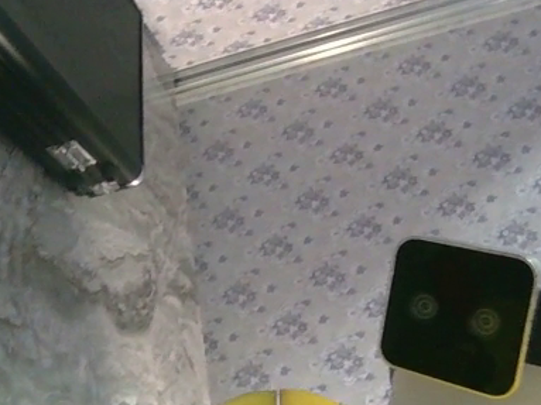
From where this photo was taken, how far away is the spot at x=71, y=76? About 37.2cm.
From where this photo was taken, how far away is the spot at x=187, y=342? About 63.5cm.
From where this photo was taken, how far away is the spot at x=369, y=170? About 81.6cm.
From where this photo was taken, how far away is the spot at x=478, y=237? About 74.8cm.
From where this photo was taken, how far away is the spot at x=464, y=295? About 16.1cm.
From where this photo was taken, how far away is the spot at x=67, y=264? About 43.2cm.
